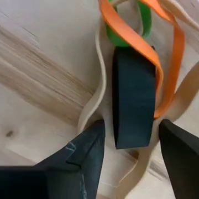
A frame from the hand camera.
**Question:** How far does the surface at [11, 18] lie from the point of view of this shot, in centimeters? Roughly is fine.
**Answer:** About 9 cm.

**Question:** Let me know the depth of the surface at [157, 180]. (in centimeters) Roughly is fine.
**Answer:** About 13 cm.

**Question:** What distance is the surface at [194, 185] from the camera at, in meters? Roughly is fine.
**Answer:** About 0.07 m.

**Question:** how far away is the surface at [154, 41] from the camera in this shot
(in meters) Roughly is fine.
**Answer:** About 0.10 m.

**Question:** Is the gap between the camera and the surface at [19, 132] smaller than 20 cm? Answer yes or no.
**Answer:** Yes.

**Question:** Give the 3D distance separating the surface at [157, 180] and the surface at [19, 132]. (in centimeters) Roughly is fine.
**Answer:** About 10 cm.

